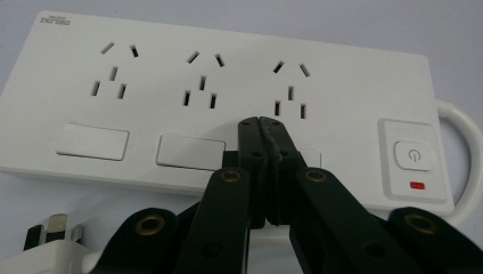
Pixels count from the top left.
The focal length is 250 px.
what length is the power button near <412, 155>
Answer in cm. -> 1.8 centimeters
